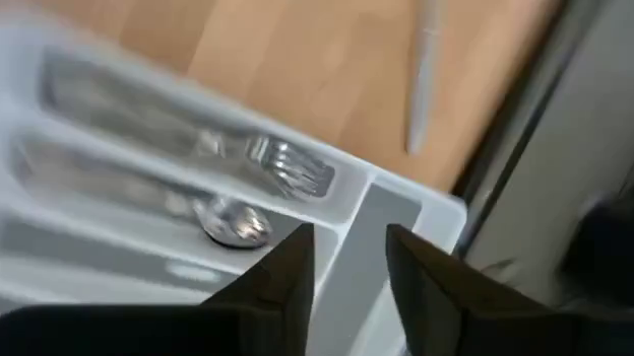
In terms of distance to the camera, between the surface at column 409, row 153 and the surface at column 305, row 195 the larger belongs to the surface at column 409, row 153.
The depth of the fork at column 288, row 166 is 0.270 m.
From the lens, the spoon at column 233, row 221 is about 0.261 m away.
